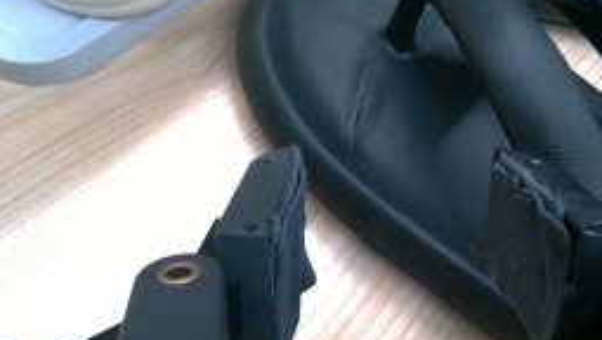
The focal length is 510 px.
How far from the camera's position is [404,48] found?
19.3 centimetres

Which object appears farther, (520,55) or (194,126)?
(194,126)

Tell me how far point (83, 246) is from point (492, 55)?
132 mm

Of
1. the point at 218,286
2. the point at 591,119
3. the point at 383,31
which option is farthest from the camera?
the point at 383,31

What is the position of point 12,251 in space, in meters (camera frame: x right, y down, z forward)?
(-0.083, 0.024, 0.156)

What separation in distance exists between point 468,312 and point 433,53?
9.9 centimetres

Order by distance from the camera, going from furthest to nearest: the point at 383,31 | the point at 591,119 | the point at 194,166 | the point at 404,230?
the point at 383,31 → the point at 194,166 → the point at 404,230 → the point at 591,119

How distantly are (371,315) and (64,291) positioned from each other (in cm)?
9.2

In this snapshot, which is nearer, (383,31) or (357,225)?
(357,225)

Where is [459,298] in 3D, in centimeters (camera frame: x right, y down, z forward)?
(4.9, 4.0, 15.3)

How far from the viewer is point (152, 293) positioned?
6.9cm

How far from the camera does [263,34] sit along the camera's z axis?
18.3 cm

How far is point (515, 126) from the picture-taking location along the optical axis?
131 mm

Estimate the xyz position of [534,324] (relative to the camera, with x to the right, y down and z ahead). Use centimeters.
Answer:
(4.0, 2.6, 8.3)

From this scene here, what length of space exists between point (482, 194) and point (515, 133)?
0.151 feet

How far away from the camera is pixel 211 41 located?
20.2 cm

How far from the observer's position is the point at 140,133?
0.589 ft

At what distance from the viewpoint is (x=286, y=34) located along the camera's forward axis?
0.608 ft

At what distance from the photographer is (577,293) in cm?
7.2

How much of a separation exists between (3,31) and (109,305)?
0.097 m

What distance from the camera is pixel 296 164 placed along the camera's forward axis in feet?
0.325

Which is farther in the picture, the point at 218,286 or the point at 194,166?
the point at 194,166

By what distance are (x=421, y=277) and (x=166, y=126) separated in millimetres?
100
